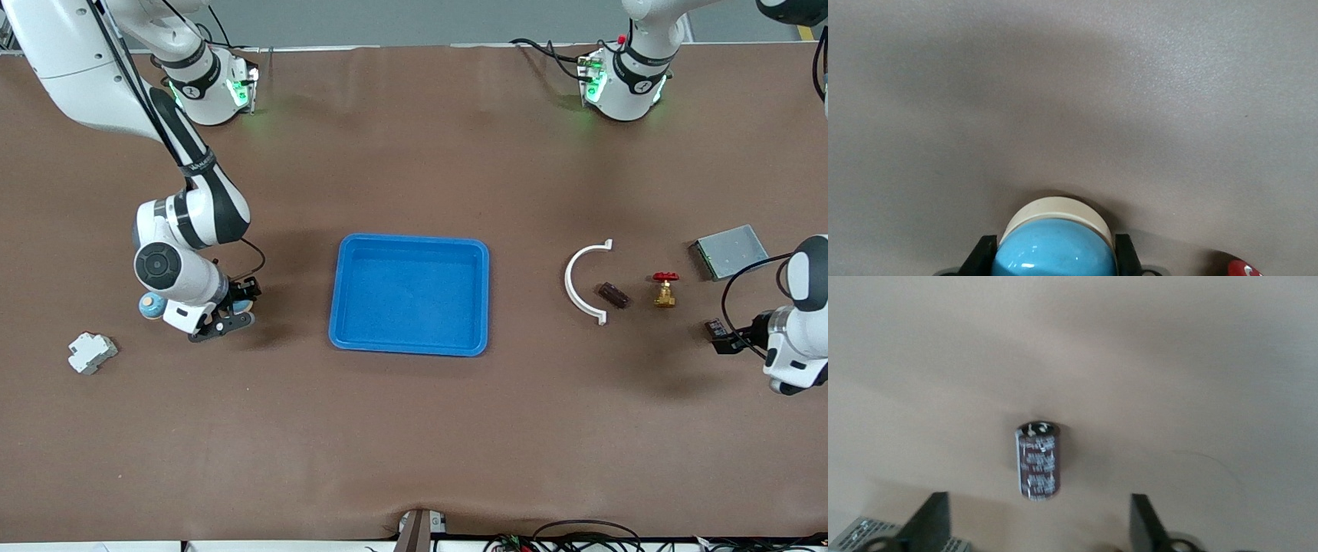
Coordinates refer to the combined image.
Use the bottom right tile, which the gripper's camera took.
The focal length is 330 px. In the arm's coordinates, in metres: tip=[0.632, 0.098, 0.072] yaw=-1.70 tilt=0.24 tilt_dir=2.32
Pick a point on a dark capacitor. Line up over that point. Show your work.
Dark capacitor: pixel (1038, 460)
Going straight down, the gripper lands at: (1060, 454)
Offset right in the picture ≈ -0.013 m
Offset up in the picture ≈ -0.001 m
Picture right, in the arm's axes = (cos(yaw), sin(yaw)) = (cos(-1.70), sin(-1.70)) = (-0.129, -0.992)
Picture up, in the arm's axes = (-sin(yaw), cos(yaw)) = (0.992, -0.129)
Move = offset right * picture right + offset up * picture up = -0.013 * (-0.129, -0.992) + (-0.001) * (0.992, -0.129) = (0.001, 0.013) m
Goal = tip + move = (0.632, 0.098) + (0.001, 0.013) = (0.633, 0.111) m
Distance to move = sqrt(0.001^2 + 0.013^2) = 0.013 m
Lined up already (within 0.02 m)? 0.013 < 0.02, so yes
